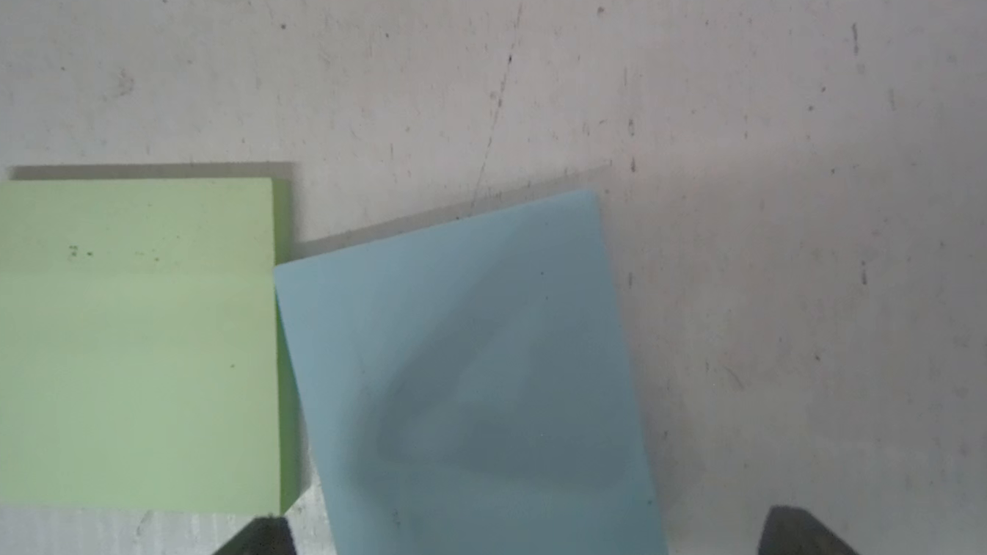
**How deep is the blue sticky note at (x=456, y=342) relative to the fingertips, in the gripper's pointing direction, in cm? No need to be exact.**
3

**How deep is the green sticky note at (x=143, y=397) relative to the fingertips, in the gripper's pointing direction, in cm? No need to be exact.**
3

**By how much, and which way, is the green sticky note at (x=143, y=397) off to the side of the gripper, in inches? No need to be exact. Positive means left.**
4

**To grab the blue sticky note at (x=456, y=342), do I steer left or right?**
left

